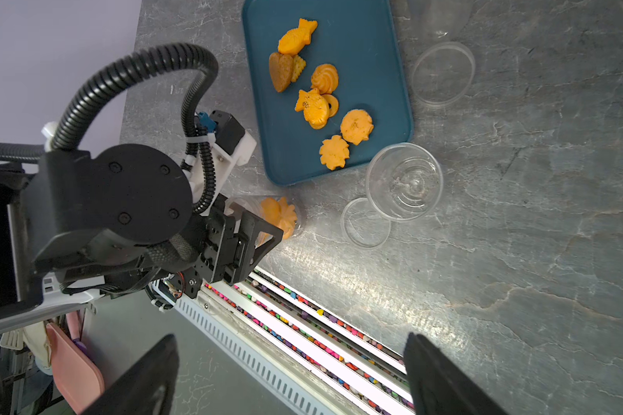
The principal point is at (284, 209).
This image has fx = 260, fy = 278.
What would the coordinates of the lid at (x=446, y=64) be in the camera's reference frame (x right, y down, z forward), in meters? 0.181, -0.151, 0.306
